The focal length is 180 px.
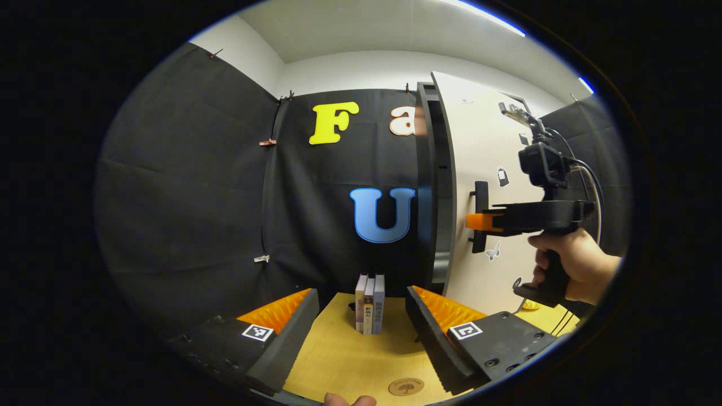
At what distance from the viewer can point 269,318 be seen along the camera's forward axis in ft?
0.28

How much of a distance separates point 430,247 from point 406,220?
0.46 metres

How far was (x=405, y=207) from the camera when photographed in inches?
33.89

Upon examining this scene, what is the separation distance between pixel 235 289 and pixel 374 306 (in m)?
0.65

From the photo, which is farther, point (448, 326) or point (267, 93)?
point (267, 93)

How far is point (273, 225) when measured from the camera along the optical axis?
2.960 feet

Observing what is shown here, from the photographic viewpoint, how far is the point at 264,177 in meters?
0.88

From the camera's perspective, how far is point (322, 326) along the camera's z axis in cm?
56.9

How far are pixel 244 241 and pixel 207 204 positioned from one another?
287 mm

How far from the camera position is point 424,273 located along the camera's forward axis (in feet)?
1.40

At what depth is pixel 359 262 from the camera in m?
0.89

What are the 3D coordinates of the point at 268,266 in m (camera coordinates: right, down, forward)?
(-0.512, 0.390, 0.872)

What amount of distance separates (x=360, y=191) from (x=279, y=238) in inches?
20.94

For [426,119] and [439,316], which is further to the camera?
[426,119]

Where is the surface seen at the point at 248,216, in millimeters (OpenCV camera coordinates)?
(-545, 64, 769)

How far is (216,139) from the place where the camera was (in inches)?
21.27

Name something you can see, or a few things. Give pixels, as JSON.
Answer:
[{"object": "cabinet door", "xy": [480, 169]}, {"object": "coaster", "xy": [405, 386]}, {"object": "wooden table", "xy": [350, 361]}]

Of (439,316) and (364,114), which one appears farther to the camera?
(364,114)
